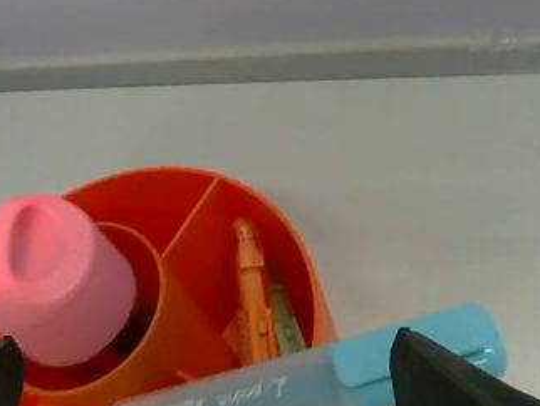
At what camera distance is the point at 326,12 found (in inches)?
16.84

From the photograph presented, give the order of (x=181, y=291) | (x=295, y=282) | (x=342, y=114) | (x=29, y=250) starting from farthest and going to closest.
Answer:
1. (x=342, y=114)
2. (x=295, y=282)
3. (x=181, y=291)
4. (x=29, y=250)

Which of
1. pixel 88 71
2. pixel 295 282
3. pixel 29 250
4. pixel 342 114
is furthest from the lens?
pixel 88 71

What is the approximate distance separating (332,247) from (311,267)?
0.116 meters

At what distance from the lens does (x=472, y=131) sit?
0.359 meters

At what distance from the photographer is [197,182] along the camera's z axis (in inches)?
10.46

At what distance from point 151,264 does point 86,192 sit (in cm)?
7.7

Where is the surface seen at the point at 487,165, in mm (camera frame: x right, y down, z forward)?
(109, -18, 344)

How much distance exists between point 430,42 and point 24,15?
287 millimetres

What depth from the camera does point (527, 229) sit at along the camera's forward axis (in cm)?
31.6

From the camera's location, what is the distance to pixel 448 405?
110 millimetres

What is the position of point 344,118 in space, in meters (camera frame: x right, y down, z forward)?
(0.042, -0.048, 0.388)

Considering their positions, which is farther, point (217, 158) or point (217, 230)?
point (217, 158)

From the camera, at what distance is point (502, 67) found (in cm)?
39.3

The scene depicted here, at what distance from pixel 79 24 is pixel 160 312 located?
1.121 ft

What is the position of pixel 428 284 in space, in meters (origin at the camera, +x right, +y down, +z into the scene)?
(0.074, 0.038, 0.312)

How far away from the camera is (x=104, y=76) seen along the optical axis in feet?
1.595

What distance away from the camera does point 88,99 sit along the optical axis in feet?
1.506

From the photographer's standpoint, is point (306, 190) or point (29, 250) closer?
point (29, 250)

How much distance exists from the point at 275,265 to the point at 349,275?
78 millimetres

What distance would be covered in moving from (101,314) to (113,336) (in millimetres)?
10

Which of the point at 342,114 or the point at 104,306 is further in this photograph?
the point at 342,114

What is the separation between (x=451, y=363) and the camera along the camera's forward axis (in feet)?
0.392
